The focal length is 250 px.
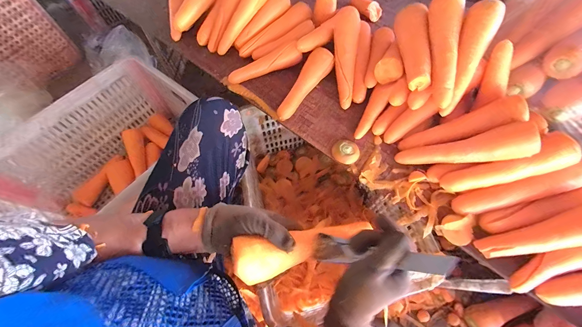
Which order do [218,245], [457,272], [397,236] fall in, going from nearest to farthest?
1. [397,236]
2. [218,245]
3. [457,272]

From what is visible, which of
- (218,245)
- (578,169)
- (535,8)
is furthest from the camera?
(535,8)

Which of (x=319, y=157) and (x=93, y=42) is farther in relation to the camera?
(x=93, y=42)

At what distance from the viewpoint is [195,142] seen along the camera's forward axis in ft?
1.40

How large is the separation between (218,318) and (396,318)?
1.917 feet

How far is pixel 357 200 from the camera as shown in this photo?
0.77m

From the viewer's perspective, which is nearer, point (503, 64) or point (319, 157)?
point (503, 64)

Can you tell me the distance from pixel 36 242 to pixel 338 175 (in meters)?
0.70

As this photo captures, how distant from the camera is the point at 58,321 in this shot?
192 mm

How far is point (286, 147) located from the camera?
0.87 metres

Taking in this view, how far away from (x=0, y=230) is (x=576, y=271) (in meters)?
0.74

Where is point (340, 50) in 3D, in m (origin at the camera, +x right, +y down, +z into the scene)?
(0.107, -0.247, 0.536)

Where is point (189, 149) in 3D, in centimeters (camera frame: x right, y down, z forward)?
(-17.5, -2.4, 42.4)

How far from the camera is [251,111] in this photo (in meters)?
0.66

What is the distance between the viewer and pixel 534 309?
24.76 inches

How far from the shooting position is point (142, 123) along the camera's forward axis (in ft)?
2.87

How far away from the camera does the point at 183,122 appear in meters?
0.44

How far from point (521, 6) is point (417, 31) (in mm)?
235

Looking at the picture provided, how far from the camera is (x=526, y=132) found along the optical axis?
38.3cm

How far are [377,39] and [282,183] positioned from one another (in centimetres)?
47.7

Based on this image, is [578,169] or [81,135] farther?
[81,135]

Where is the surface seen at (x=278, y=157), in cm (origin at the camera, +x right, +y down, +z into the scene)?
(-4.5, -1.9, 85.8)

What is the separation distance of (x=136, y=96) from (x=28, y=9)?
551mm
